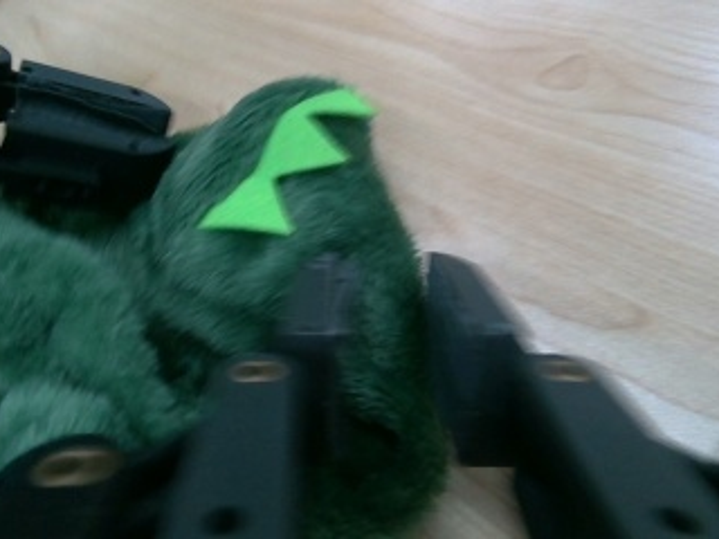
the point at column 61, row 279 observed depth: 9.3cm
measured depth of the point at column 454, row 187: 13.2cm
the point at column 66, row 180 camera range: 11.6cm
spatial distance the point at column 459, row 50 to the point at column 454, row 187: 5.3cm
